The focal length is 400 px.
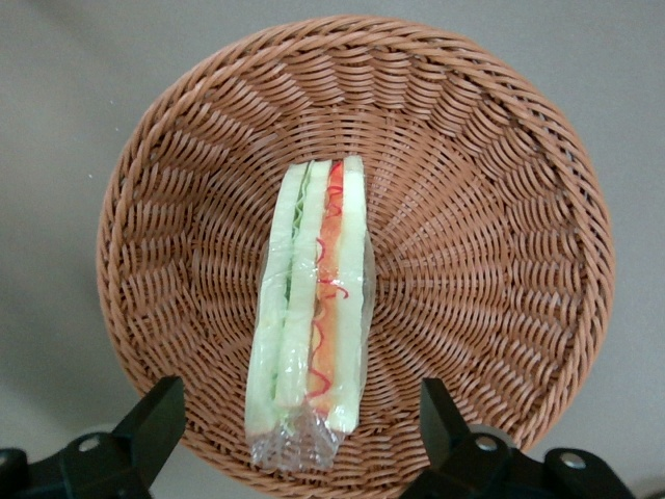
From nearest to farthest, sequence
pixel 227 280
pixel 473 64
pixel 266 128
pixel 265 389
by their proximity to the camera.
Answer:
pixel 265 389
pixel 473 64
pixel 266 128
pixel 227 280

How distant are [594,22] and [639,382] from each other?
24.4 cm

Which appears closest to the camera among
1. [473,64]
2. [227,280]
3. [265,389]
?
[265,389]

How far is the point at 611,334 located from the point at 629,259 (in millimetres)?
54

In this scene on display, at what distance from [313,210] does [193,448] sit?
0.578ft

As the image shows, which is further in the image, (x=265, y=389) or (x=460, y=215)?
(x=460, y=215)

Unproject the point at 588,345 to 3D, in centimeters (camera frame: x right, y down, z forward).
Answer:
(14.2, 5.1, 22.4)

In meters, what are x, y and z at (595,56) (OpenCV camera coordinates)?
(0.157, -0.120, 0.242)

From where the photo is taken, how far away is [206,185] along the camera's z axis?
264mm

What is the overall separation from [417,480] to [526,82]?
0.624 feet

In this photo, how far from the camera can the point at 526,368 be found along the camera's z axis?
0.822 ft

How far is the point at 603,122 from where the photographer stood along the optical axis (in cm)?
25.0

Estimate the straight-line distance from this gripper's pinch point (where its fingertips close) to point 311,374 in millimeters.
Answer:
10

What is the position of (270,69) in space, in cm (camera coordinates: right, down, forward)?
(-3.4, -9.9, 21.4)

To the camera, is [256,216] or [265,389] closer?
[265,389]

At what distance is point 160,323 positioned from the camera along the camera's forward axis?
0.265 metres

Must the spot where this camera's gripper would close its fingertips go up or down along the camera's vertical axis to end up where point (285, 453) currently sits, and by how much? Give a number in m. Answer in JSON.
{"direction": "down", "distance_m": 0.031}

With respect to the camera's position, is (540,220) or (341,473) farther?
(341,473)

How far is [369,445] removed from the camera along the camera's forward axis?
0.282 metres

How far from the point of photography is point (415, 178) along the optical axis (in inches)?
9.92

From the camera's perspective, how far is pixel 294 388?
170 mm

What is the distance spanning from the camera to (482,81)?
0.648 ft

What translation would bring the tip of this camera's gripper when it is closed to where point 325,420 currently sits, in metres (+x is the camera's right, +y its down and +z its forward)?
(0.008, 0.017, 0.005)

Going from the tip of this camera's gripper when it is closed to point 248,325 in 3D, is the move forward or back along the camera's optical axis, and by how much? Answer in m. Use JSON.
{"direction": "forward", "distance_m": 0.119}

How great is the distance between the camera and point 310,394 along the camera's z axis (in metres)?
0.170

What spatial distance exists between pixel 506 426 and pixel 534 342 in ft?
0.179

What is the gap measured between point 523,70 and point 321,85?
0.411 feet
